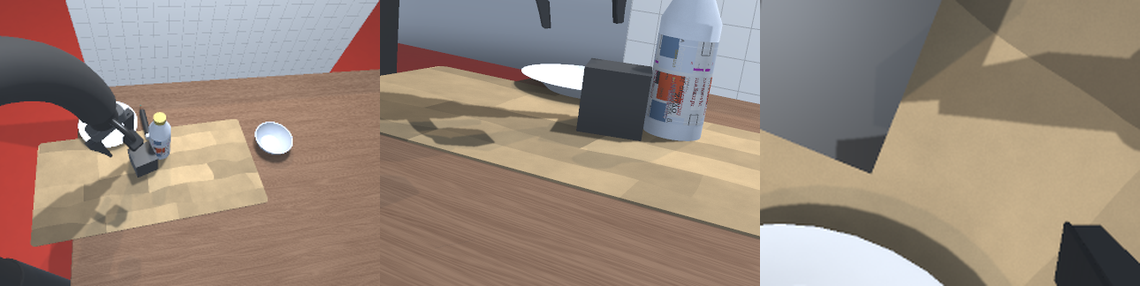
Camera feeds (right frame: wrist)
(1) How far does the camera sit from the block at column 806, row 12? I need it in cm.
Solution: 12.6 centimetres
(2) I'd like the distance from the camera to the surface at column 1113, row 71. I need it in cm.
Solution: 19.0 centimetres
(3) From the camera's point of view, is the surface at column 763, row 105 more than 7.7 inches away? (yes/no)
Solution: no
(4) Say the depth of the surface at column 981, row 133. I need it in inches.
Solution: 7.9 inches
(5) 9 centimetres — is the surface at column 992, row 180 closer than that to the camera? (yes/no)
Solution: no
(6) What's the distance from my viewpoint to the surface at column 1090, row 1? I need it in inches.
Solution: 7.1 inches
